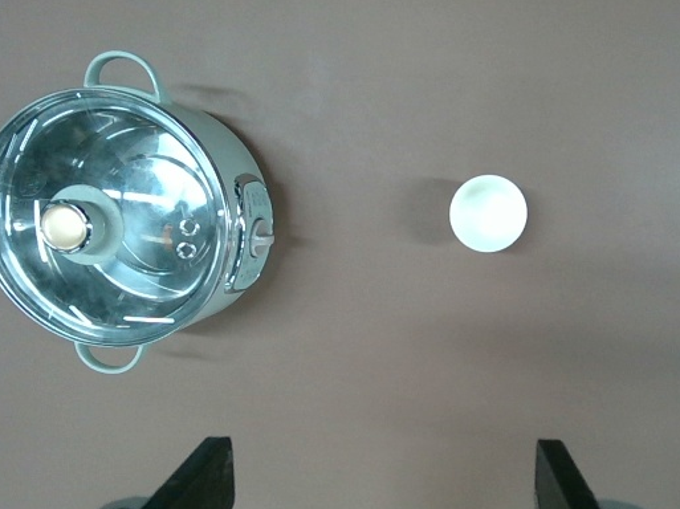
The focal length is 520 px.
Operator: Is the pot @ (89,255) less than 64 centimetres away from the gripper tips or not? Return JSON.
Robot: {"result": true}
